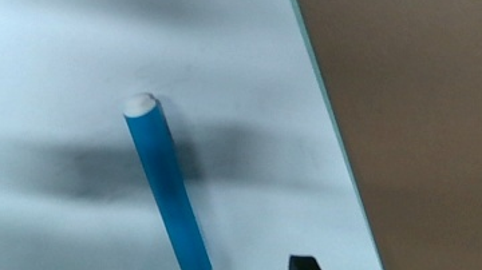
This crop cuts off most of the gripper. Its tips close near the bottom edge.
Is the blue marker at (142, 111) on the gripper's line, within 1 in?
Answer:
No.
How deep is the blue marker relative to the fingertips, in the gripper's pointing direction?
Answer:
2.9 in.
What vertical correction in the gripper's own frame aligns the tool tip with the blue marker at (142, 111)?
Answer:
Up 1.5 in.
